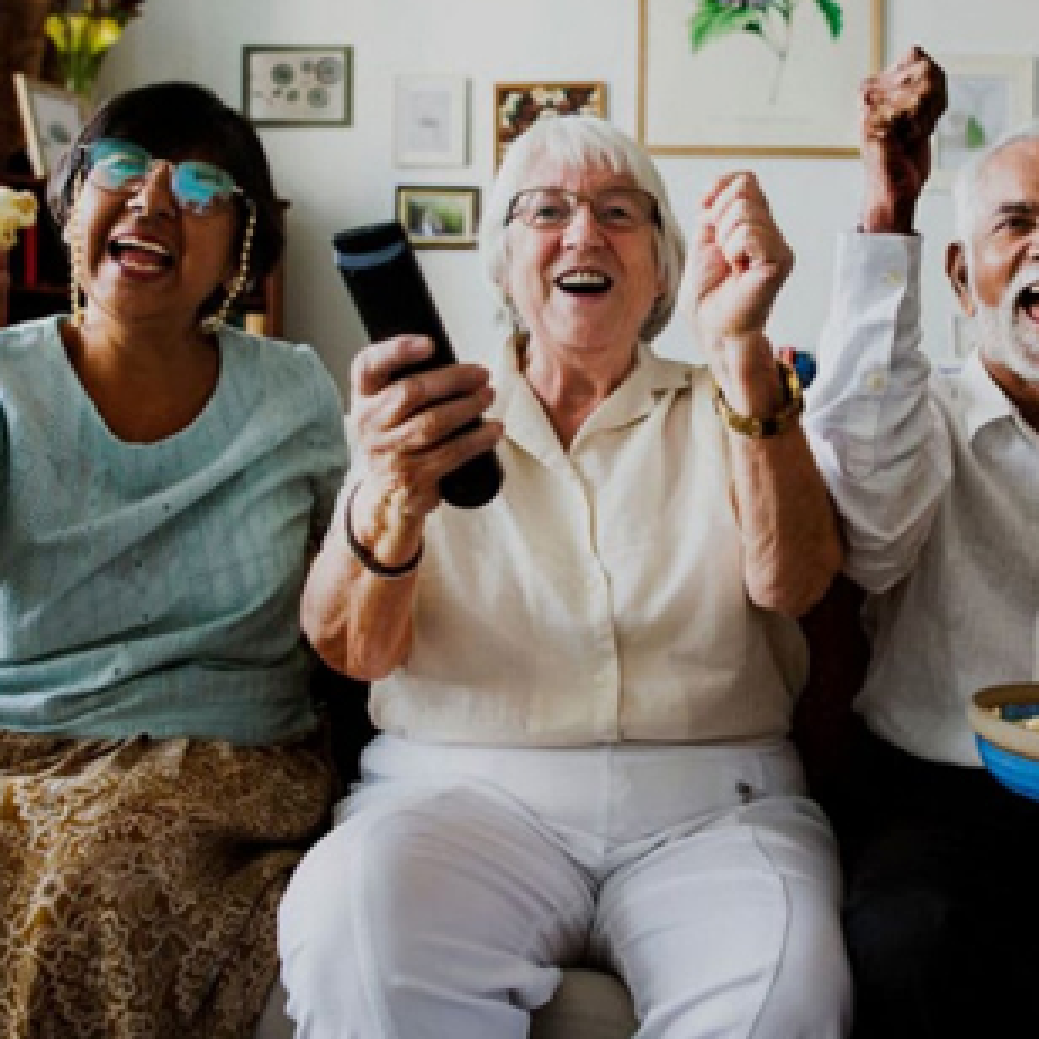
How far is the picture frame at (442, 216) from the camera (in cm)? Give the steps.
Endpoints: (395, 213), (480, 213)
Real size ≈ 29.2 cm
Apparent size = 480 - 395 = 85 px
Focal length ≈ 1270 px
Distance from the camera = focal length * real size / apparent size = 1270 * 29.2 / 85 = 436.3 cm
